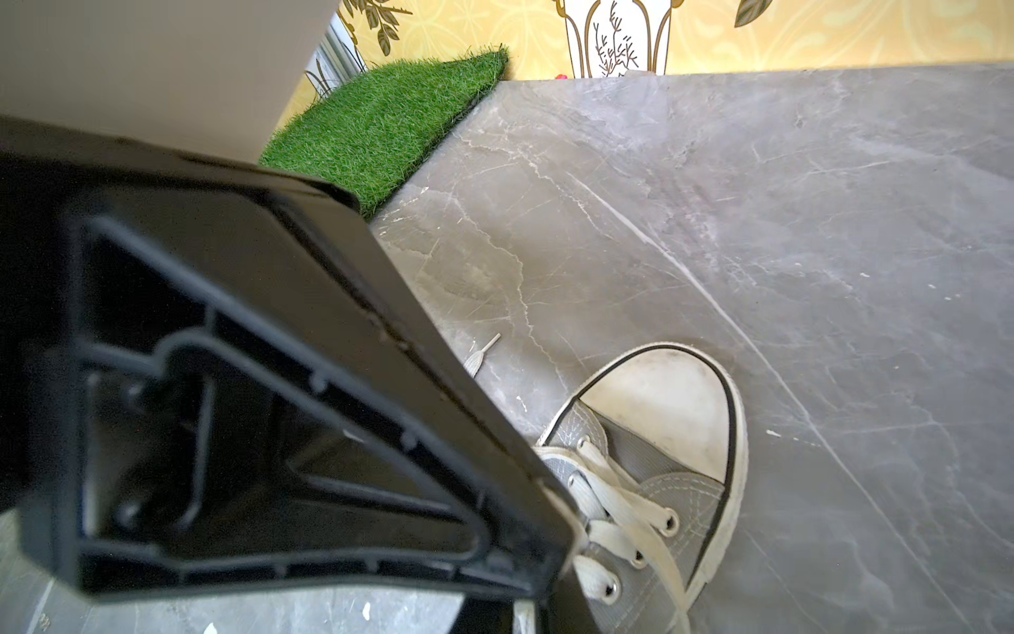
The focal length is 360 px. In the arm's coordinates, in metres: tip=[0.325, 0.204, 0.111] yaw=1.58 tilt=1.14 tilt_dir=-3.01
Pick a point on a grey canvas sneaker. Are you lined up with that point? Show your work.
Grey canvas sneaker: at (642, 443)
Spot straight below the gripper: (577, 566)
Offset right in the picture ≈ 0.039 m
Offset up in the picture ≈ 0.039 m
Picture right, in the arm's axes = (cos(yaw), sin(yaw)) = (cos(1.58), sin(1.58)) = (-0.009, 1.000)
Picture up, in the arm's axes = (-sin(yaw), cos(yaw)) = (-1.000, -0.009)
Move = offset right × picture right + offset up × picture up = 0.039 × (-0.009, 1.000) + 0.039 × (-1.000, -0.009) = (-0.039, 0.039) m
Target = tip + move = (0.325, 0.204) + (-0.039, 0.039) = (0.286, 0.243) m
Length of the move = √((-0.039)² + 0.039²) = 0.055 m
Lined up (within 0.02 m)? 0.055 ≥ 0.02, so no
